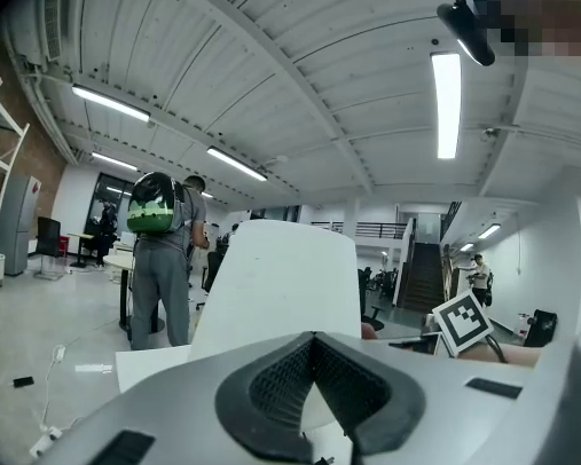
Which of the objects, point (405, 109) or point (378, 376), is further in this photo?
point (405, 109)

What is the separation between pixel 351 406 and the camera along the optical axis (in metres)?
0.062

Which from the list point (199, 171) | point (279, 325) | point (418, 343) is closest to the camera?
point (279, 325)

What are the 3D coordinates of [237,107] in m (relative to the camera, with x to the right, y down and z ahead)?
(-0.729, -1.688, 2.068)

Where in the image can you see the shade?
(275, 286)

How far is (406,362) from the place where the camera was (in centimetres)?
6.0

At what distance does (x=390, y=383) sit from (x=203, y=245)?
146.3cm

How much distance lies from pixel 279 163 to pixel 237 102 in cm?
147.0

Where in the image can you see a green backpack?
(154, 207)

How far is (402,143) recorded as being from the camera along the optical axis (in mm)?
1982

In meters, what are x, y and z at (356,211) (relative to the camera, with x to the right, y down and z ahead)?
(1.377, -0.463, 3.446)

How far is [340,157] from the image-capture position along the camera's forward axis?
8.993 ft

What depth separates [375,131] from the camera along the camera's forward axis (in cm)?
195.5

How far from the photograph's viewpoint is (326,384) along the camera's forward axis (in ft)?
0.266

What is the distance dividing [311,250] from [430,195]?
3.521 metres

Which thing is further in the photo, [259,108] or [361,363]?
[259,108]

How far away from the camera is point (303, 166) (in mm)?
3304

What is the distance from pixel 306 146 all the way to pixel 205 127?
167.3 cm

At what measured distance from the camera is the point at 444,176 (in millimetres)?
2222
